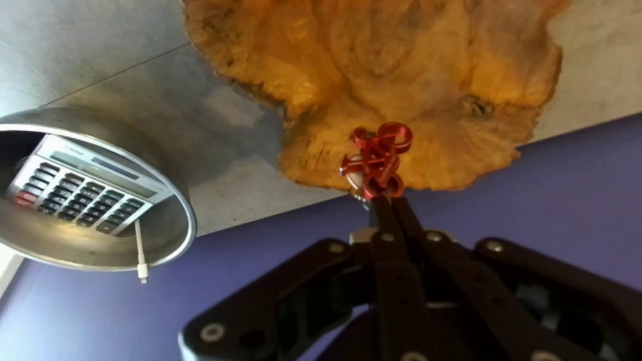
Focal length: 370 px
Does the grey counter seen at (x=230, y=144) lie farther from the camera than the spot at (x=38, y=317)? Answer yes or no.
no
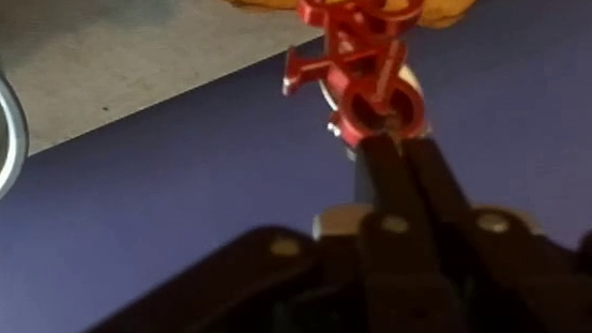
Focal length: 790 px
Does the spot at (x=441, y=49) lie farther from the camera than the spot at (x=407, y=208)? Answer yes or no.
yes
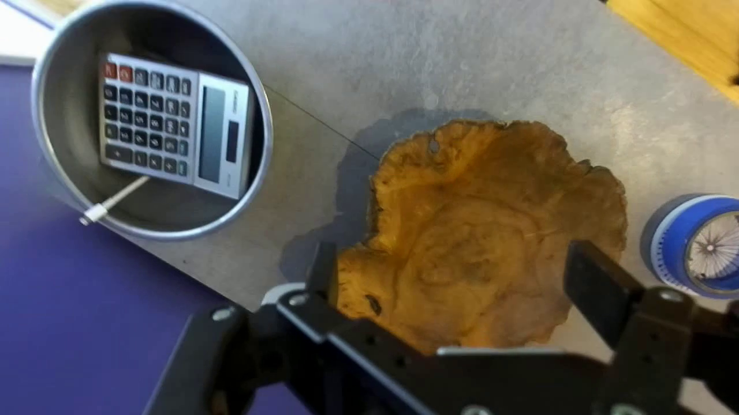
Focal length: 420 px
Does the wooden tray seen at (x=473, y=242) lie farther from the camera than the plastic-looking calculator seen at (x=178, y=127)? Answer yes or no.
yes
